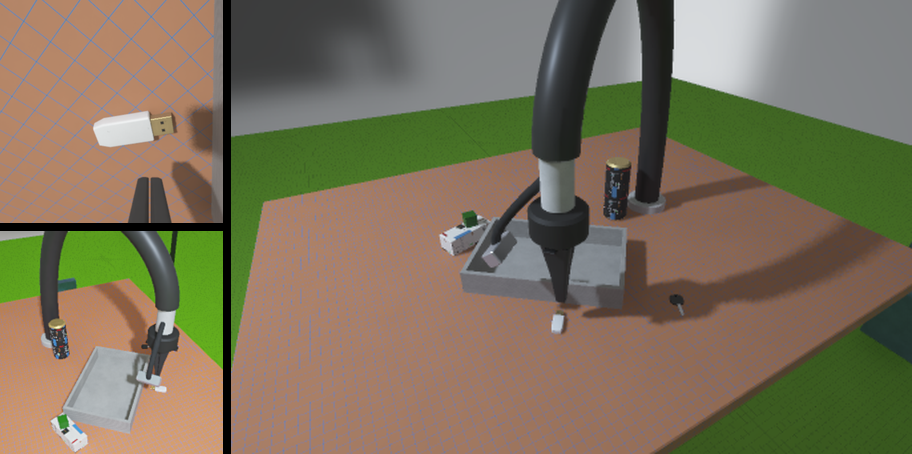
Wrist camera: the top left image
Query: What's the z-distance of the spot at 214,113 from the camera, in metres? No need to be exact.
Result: Estimated at 0.12 metres.
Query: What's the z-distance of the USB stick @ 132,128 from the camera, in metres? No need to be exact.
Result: Estimated at 0.13 metres.
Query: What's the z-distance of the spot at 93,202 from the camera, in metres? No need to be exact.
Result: Estimated at 0.18 metres.
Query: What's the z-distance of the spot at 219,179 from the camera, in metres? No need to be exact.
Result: Estimated at 0.13 metres.
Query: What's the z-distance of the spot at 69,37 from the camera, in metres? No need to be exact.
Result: Estimated at 0.11 metres.
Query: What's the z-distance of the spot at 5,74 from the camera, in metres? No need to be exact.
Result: Estimated at 0.13 metres.
